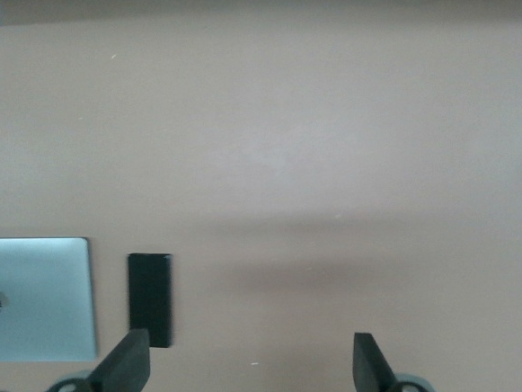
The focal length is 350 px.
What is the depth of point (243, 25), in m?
0.532
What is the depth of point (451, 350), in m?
0.569
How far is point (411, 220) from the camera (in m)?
0.552
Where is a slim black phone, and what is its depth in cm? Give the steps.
Position in the image: (148, 270)
Edges: (149, 253), (150, 346)
Size in the image = √((150 - 149)² + (346 - 253)²) = 93 px
Actual size ≈ 15.8 cm
Depth = focal length · actual size / size in the image = 350 · 15.8 / 93 = 59.5 cm
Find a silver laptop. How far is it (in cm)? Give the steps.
Position in the image: (40, 310)
Edges: (40, 238), (42, 360)
Size in the image = √((42 - 40)² + (360 - 238)²) = 122 px
Actual size ≈ 21.1 cm
Depth = focal length · actual size / size in the image = 350 · 21.1 / 122 = 60.5 cm
